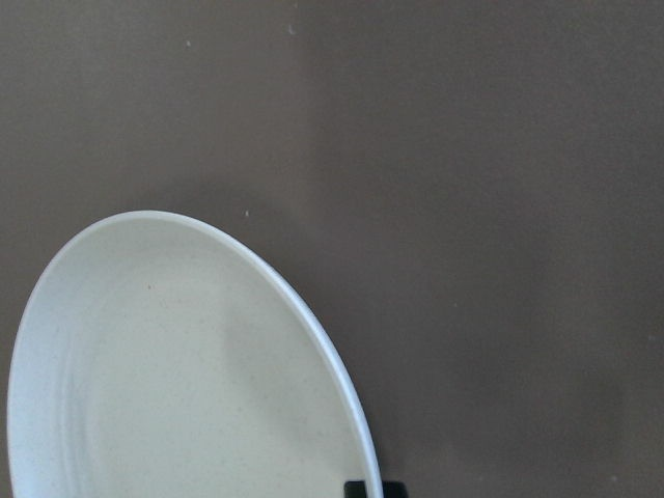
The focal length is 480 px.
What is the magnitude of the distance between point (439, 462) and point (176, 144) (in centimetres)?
16.9

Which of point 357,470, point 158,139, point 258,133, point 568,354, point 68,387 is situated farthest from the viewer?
point 68,387

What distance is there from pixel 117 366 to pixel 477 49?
207mm

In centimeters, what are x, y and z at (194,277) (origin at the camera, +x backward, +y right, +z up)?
(-20.0, -5.8, -1.3)

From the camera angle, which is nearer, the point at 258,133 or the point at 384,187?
the point at 384,187

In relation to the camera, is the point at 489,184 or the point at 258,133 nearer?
the point at 489,184

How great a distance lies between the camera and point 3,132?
0.272m

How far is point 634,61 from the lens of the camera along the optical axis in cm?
13.8

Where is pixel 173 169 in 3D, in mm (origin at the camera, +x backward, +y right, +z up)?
(-217, -72, 35)

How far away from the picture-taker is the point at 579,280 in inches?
5.79

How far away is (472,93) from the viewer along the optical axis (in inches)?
6.25

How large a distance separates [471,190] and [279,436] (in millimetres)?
118

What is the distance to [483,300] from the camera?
0.160 meters

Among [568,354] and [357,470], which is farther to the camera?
[357,470]

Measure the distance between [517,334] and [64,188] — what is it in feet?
0.752

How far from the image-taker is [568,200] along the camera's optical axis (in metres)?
0.148

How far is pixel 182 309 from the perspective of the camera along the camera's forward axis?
0.207m

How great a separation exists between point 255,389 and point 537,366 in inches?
4.16

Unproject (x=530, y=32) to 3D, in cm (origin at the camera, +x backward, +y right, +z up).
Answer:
(-15.0, 6.2, 6.7)

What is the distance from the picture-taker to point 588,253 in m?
0.146

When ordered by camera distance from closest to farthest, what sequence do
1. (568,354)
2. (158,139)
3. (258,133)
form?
1. (568,354)
2. (258,133)
3. (158,139)

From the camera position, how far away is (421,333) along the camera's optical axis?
0.556 feet

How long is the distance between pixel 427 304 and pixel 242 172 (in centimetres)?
9.4
